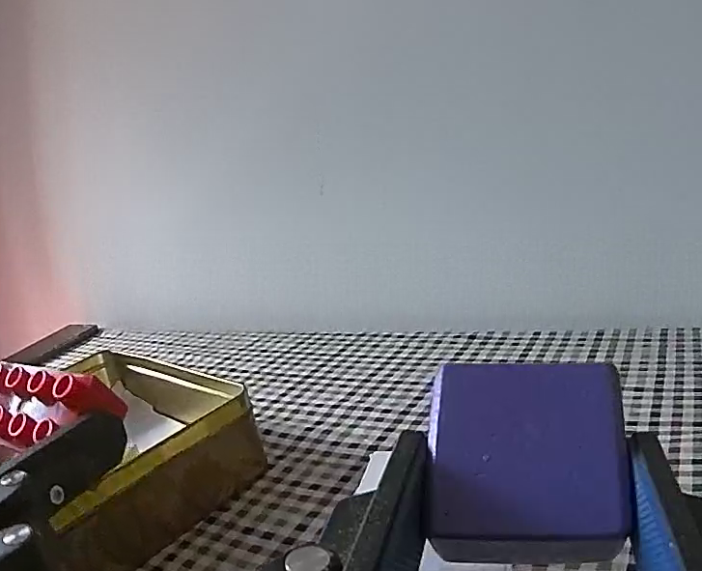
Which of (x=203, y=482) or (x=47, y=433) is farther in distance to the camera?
(x=203, y=482)

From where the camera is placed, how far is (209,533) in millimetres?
294

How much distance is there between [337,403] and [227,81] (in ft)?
1.198

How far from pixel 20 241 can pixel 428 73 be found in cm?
71.8

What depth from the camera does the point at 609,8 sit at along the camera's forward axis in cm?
41.4

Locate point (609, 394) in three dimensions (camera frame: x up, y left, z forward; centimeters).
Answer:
(-2.2, -4.9, 10.5)

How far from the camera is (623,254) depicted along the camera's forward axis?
18.05 inches

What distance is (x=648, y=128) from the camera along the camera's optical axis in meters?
0.425

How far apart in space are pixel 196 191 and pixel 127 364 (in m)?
0.264

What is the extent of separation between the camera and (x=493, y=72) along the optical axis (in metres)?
0.473

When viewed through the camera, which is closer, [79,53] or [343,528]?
[343,528]

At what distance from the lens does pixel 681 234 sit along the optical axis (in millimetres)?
432

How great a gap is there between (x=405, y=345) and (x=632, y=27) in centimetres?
33.7

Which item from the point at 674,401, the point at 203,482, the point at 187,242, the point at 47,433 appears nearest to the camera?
the point at 47,433

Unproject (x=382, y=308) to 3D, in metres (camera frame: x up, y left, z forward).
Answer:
(-0.023, -0.031, 0.580)

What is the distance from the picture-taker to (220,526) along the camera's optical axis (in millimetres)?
299

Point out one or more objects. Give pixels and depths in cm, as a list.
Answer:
- purple block (529, 461): 10.2 cm

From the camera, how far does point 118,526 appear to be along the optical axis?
0.263 metres
